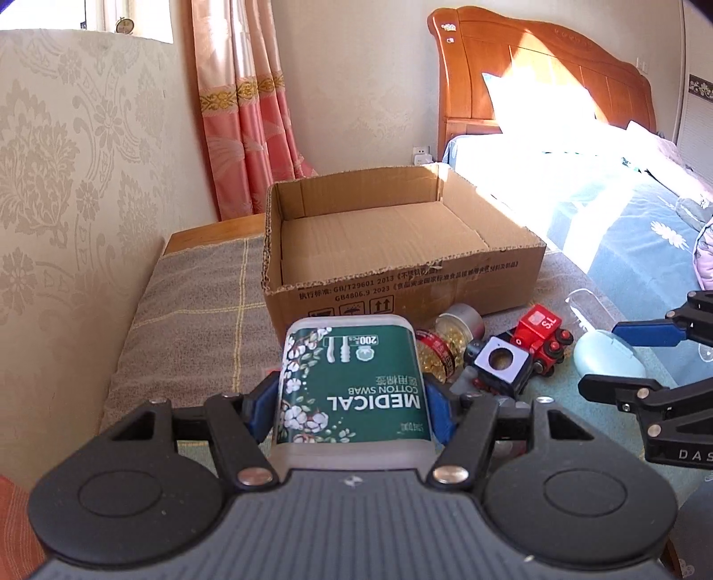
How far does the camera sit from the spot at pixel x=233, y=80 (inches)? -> Approximately 26.1 inches.
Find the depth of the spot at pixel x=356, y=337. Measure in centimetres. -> Somewhere near 13.7 centimetres.
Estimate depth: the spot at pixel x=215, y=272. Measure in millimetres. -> Estimated at 381 millimetres.
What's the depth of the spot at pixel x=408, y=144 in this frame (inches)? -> Around 56.9 inches.
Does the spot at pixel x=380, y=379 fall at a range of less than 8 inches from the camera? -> yes
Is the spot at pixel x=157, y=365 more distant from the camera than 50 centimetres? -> no
